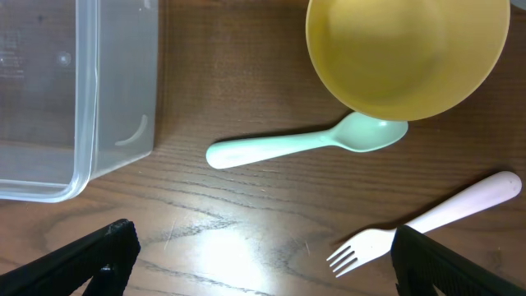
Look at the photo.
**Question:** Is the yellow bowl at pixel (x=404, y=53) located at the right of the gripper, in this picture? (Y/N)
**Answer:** Y

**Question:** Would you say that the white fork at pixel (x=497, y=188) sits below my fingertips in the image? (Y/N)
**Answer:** N

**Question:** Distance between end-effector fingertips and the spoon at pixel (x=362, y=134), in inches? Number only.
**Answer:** 5.7

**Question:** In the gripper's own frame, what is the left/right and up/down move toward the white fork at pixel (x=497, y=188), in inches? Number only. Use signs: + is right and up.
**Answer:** [7.2, -1.7]

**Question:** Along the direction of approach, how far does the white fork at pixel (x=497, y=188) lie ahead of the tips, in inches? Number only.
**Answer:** 4.0

